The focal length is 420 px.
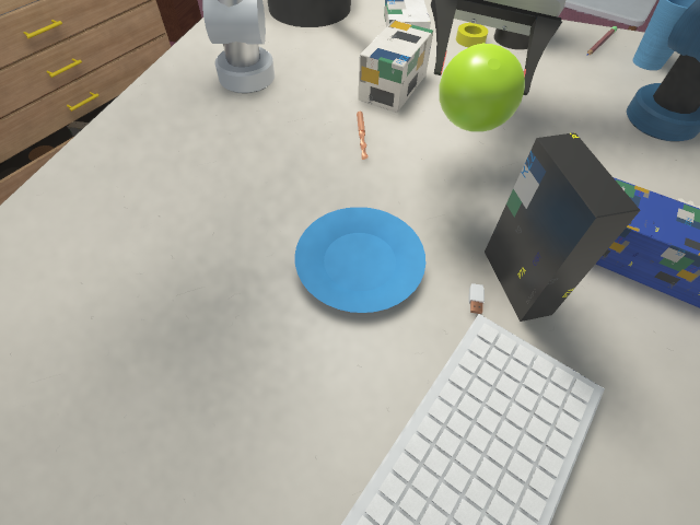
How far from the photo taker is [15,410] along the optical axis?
38.5 cm

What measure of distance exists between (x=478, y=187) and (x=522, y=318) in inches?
7.87

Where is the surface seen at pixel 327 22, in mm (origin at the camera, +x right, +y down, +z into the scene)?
(-43, -457, 807)

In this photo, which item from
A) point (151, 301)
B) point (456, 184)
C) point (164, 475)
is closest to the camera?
point (164, 475)

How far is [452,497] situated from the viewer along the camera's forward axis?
1.102 ft

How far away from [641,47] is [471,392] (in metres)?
0.715

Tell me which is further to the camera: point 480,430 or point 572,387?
point 572,387

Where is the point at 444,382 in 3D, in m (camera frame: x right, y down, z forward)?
(0.088, 0.111, 0.393)

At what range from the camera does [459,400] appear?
38.4cm

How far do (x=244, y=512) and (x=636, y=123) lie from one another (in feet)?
2.373

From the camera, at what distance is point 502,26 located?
46.2cm

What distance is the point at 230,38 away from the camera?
0.618 m

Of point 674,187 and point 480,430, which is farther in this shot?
point 674,187

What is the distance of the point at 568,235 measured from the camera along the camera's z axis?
1.141 ft

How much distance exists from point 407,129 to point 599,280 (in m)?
0.331

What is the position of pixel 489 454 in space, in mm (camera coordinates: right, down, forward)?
(117, 161, 355)

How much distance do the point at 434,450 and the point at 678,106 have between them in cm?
60.2

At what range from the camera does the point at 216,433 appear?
376mm

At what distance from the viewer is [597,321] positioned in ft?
1.476

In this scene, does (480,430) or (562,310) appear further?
(562,310)

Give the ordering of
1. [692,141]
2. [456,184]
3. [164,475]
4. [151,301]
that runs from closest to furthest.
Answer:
[164,475] < [151,301] < [456,184] < [692,141]

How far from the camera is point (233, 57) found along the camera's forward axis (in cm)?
64.7

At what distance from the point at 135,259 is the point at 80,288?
6.1 cm
